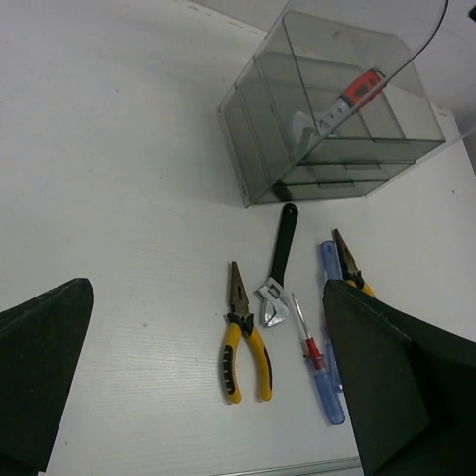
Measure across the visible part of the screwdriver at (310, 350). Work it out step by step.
Actual size: about 15.8 cm
Edges: (291, 297), (338, 423)
Size in the image = sqrt((338 - 291)^2 + (423 - 297)^2) = 134 px
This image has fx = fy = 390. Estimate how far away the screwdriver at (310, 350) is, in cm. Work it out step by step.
Depth = focal length * actual size / size in the image = 390 * 15.8 / 134 = 46.0 cm
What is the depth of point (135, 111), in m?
0.51
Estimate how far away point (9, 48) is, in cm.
45.9
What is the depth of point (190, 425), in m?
0.39
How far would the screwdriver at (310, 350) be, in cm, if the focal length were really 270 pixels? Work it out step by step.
Depth = focal length * actual size / size in the image = 270 * 15.8 / 134 = 31.8 cm
